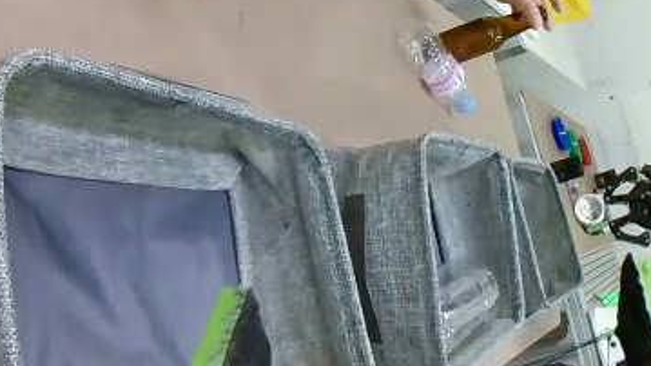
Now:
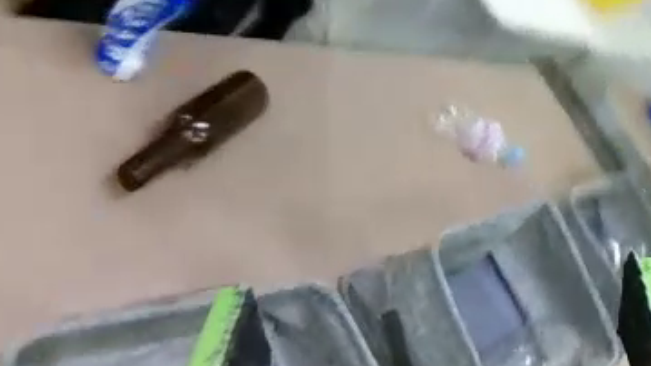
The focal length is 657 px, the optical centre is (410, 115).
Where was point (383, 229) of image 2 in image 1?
[347, 120]
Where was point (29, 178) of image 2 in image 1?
out of view
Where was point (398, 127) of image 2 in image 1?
[376, 33]
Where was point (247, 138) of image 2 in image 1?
out of view
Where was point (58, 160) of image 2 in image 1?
out of view
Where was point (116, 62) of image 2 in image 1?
out of view
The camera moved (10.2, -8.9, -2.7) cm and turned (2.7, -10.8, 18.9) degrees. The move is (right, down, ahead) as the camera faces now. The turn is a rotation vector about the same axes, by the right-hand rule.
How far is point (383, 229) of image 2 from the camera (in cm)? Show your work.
Same point in image 1: (347, 120)
Lens distortion: small
Corrected for the turn = (347, 120) rotated by (-2.7, 10.8, -18.9) degrees = (479, 150)
Parallax in x = 479 - 383 = 96 px
Pixels from centre = 479 - 410 = 69 px
Depth = (focal length * move right - pixels from centre * move ahead) / parallax = (657 * 10.2 - 69 * (-2.7)) / 96 = (6701.4 - (-186.3)) / 96 = 6887.7 / 96 = 71.7 cm
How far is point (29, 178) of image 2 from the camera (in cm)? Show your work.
Same point in image 1: out of view, so can't triangulate
Depth by eye ~ 46.3 cm
